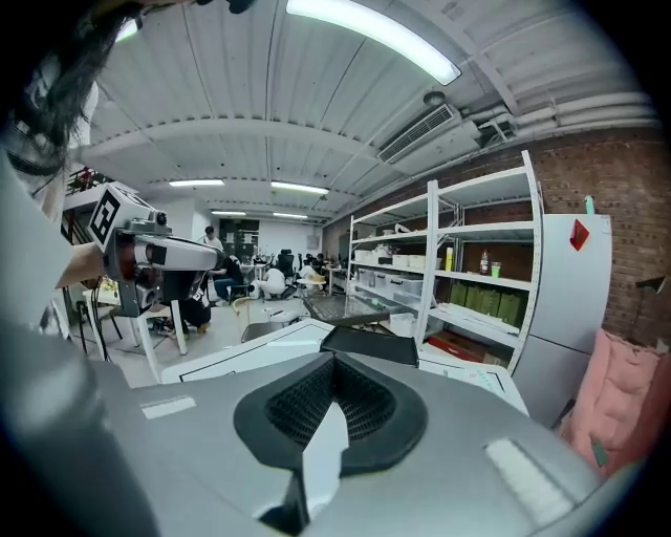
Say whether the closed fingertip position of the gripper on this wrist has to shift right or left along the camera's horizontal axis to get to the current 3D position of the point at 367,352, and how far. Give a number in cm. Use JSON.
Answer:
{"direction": "right", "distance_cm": 8.9}

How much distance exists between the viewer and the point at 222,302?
290.8 cm

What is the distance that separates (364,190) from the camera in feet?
13.051

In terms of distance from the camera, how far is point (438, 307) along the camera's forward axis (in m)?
1.560

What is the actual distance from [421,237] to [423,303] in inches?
34.08

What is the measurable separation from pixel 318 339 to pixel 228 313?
277.2 cm

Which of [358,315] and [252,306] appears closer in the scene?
[358,315]

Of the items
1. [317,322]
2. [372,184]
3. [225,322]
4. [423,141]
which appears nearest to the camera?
[317,322]

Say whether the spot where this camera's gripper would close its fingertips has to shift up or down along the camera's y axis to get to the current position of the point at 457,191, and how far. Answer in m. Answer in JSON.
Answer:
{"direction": "up", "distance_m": 0.879}

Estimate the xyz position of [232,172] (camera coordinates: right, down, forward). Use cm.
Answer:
(-235.3, -227.1, 291.1)

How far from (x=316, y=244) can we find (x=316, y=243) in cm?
4.6

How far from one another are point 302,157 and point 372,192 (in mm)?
2097

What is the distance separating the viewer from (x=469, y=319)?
3.842ft

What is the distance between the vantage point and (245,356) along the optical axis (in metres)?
0.406

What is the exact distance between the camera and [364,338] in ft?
1.446

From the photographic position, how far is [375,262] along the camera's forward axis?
253.7 centimetres

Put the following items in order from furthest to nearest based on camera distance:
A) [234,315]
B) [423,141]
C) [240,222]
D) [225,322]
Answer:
[240,222] > [234,315] > [225,322] > [423,141]

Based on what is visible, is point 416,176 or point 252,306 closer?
point 416,176

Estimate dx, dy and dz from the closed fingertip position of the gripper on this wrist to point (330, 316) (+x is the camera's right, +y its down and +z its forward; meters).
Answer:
(-0.025, 0.284, 1.060)

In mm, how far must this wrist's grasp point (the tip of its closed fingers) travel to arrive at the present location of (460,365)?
546

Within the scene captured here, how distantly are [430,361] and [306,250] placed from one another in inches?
233.16

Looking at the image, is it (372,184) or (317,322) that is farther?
(372,184)

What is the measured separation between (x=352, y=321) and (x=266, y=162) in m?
3.365

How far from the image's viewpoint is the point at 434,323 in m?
1.945

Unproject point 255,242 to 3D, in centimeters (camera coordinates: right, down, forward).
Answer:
(-299.3, -107.9, 554.6)

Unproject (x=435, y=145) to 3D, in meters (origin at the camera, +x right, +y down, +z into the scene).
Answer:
(1.274, -1.600, 1.489)

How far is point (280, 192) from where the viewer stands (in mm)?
4313
